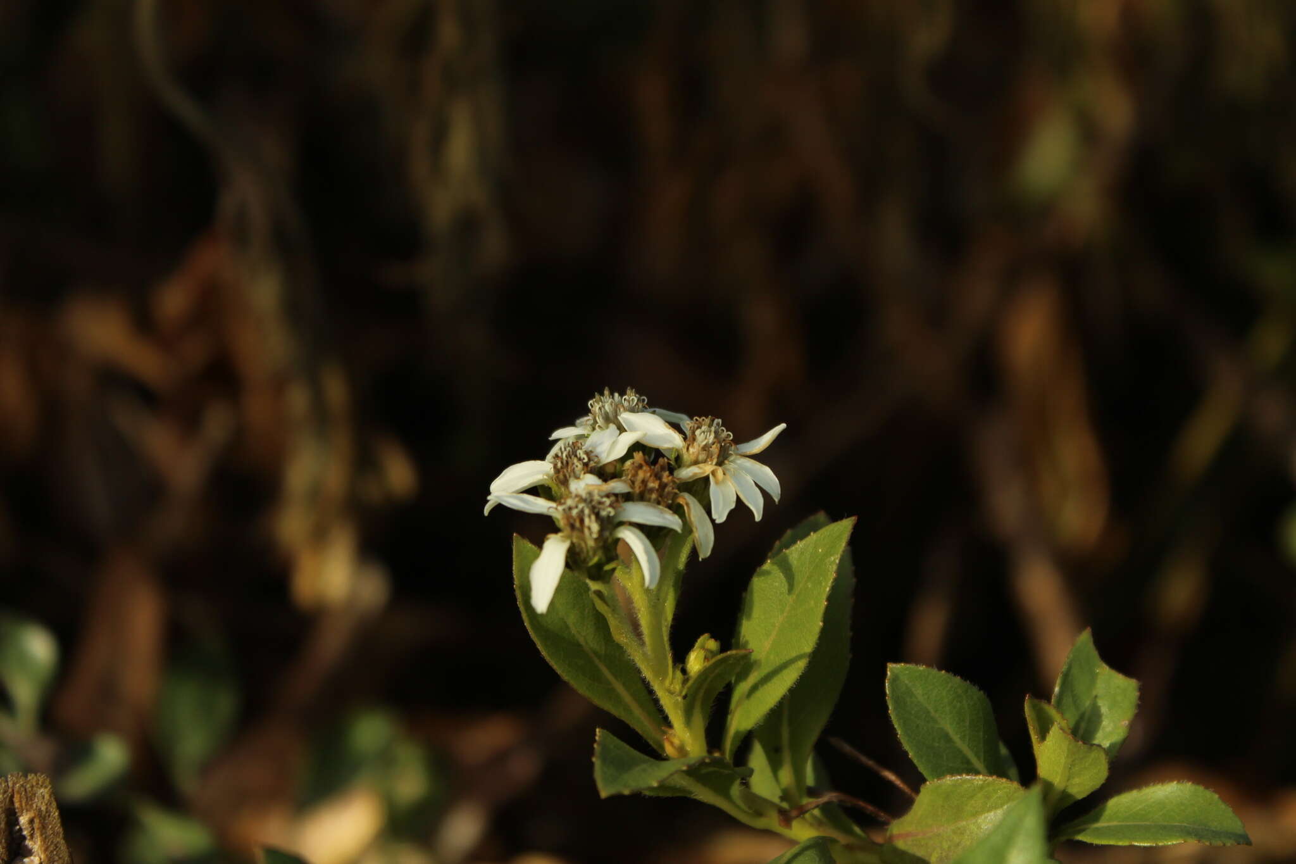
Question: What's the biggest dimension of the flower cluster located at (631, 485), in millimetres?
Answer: 36 mm

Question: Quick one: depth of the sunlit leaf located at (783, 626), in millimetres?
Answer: 207 mm

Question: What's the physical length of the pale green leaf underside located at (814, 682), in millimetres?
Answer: 35 mm

